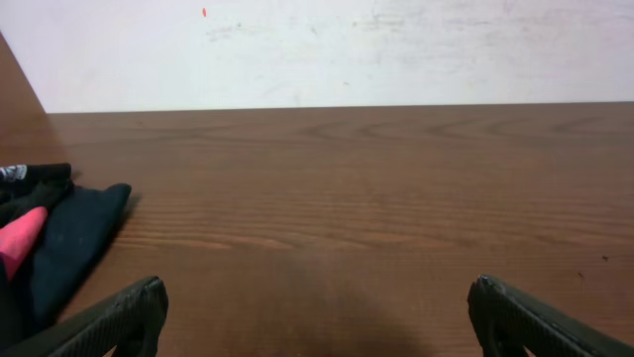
- How far is the black fabric at 36,184 displaced sideways from the gripper fingers? Reply in plain English.
- About 32.4 centimeters to the left, I think.
- The dark garment at 69,249: left or right of the hand? Reply in plain English.
- Left, I think.
- find the forward offset of the black fabric at 36,184 from the fingertips along the approach axis
Reply in plain English.
- I'd say 25.2 centimeters.
